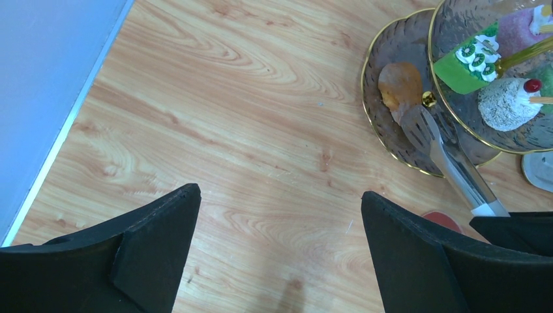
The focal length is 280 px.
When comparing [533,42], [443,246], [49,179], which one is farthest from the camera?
[49,179]

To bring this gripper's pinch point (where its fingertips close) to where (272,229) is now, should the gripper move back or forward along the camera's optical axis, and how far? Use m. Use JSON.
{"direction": "forward", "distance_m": 0.226}

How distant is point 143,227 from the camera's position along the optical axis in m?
0.090

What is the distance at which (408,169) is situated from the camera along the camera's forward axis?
1.338 ft

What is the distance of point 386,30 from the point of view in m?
0.378

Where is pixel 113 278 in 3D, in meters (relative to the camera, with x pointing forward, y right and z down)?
(0.075, -0.045, 0.032)

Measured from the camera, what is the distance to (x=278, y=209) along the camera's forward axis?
379mm

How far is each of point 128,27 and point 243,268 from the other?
356 millimetres

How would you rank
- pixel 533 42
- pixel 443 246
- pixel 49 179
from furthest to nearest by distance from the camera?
pixel 49 179 → pixel 533 42 → pixel 443 246

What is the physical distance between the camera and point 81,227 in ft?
1.133

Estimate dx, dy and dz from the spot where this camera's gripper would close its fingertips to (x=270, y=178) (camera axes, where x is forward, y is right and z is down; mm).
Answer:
(232, -14, 7)

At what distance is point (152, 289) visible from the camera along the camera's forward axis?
97mm

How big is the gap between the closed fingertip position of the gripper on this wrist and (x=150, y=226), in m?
0.070

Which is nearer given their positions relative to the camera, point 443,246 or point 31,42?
point 443,246

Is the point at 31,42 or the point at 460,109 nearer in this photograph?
the point at 460,109

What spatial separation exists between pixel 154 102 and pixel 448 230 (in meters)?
0.370

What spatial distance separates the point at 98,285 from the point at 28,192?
0.401m

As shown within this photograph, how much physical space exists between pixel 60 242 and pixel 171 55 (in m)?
0.357

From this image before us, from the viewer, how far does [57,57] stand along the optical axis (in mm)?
359

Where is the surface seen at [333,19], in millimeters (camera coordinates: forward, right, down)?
(413, 77, -207)

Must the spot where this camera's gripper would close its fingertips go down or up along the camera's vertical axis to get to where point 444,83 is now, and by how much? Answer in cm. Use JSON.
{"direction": "up", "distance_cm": 9.8}

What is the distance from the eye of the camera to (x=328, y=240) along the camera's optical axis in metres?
0.384

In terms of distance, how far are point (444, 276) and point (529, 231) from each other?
282mm

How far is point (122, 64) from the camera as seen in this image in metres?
0.369

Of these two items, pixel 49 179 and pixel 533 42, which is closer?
pixel 533 42

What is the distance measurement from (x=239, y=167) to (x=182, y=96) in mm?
122

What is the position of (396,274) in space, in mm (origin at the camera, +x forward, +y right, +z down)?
(103, 42, 42)
